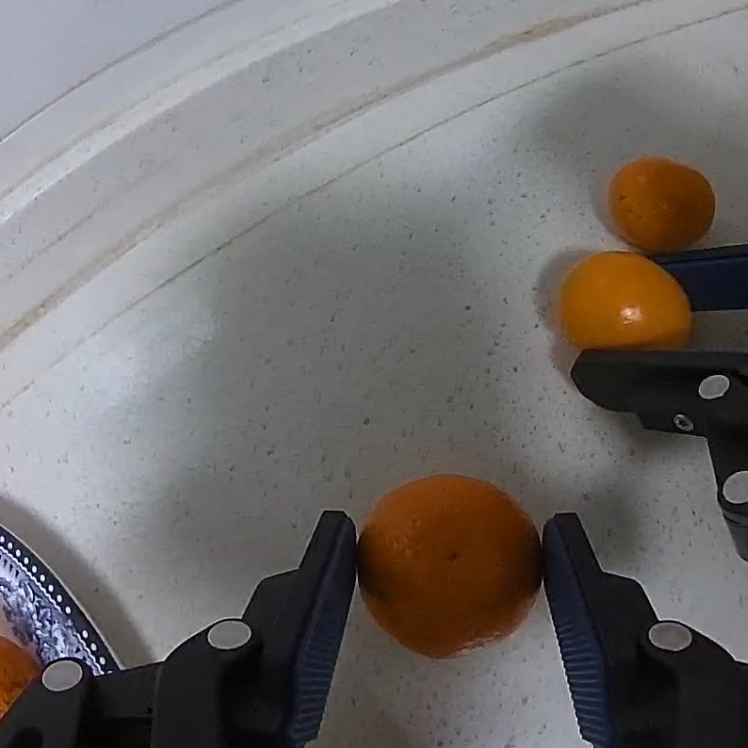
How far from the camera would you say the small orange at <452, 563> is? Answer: around 10.8 cm
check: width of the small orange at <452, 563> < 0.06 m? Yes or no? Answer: yes
